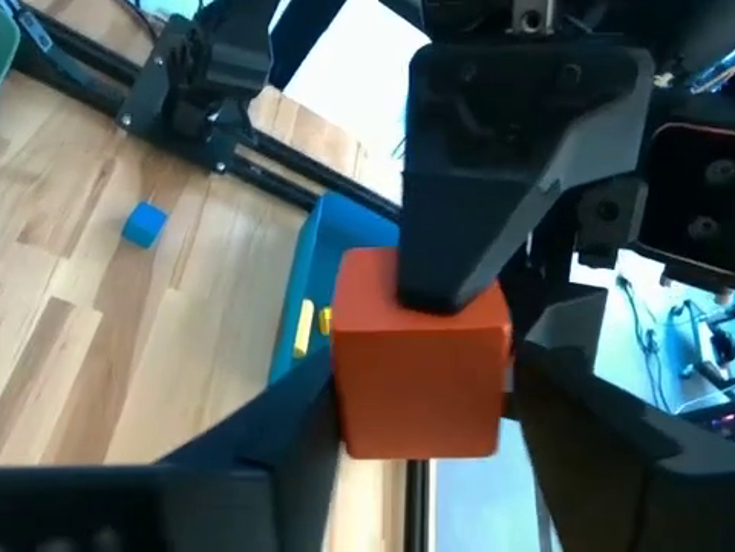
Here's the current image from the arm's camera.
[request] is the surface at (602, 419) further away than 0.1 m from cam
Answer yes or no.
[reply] no
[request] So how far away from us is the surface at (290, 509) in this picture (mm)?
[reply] ~67 mm
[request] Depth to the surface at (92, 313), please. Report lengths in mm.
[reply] ~466 mm
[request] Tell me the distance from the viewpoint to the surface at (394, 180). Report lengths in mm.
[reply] ~809 mm
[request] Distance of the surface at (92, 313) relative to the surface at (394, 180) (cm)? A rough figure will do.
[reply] ~49 cm
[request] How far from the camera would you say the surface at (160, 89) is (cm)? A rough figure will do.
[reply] ~58 cm
